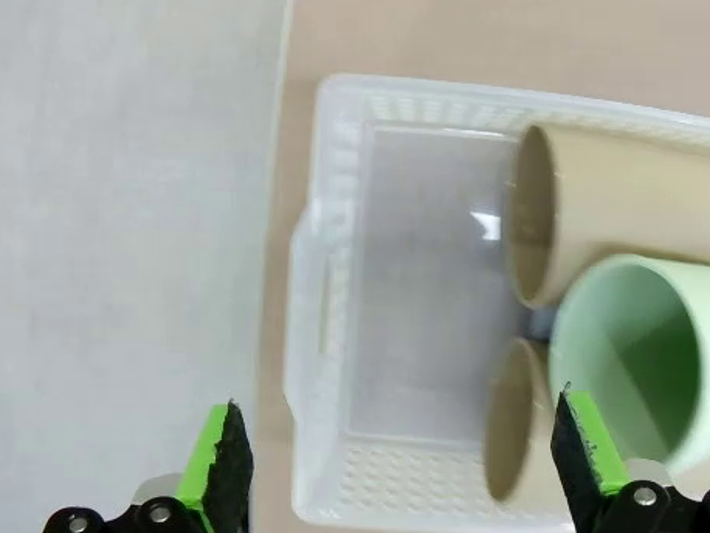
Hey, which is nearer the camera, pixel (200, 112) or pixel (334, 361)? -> Pixel (334, 361)
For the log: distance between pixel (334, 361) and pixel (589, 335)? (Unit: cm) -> About 14.8 centimeters
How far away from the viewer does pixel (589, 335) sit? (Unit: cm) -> About 23.1 centimeters
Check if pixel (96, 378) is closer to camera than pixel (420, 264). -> No
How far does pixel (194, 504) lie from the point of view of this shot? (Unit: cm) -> About 10.8 centimeters
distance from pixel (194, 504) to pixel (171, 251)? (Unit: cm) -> About 85.1 centimeters
